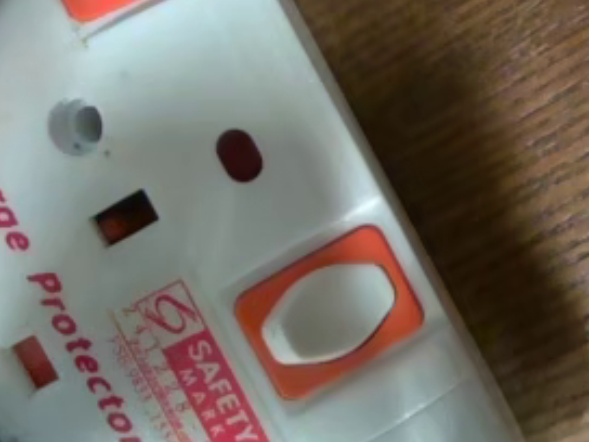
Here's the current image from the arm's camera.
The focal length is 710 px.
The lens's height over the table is 11.2 cm.
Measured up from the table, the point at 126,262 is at 2.7 cm.
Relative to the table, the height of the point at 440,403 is 2.3 cm.
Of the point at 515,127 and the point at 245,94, the point at 515,127 is lower.
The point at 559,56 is 0.0 cm above the table.
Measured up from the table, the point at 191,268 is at 2.7 cm.
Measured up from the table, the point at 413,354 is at 2.3 cm.
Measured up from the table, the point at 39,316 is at 2.7 cm.
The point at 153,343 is 2.7 cm above the table.
